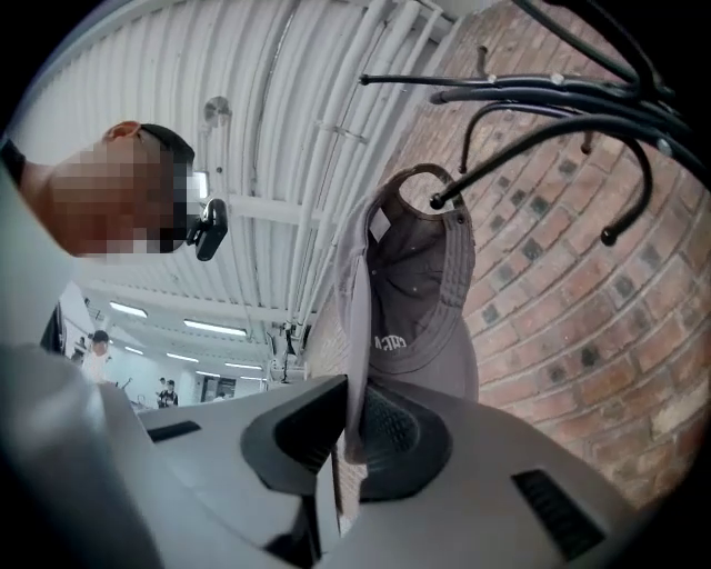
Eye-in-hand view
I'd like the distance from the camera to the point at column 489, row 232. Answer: ~0.370 m.
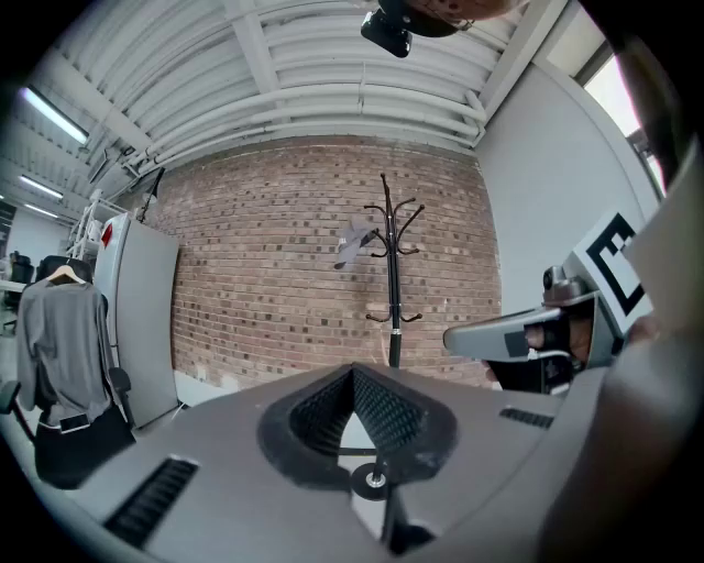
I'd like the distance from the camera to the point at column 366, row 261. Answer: ~1.102 m.
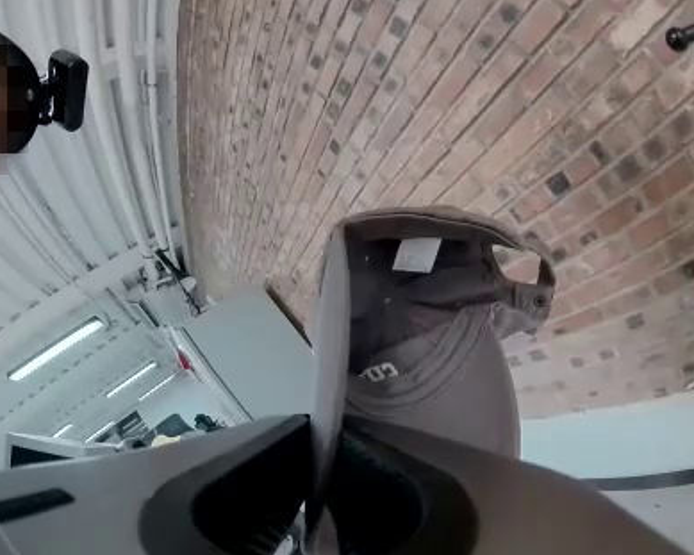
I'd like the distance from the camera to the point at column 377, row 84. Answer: ~0.598 m.
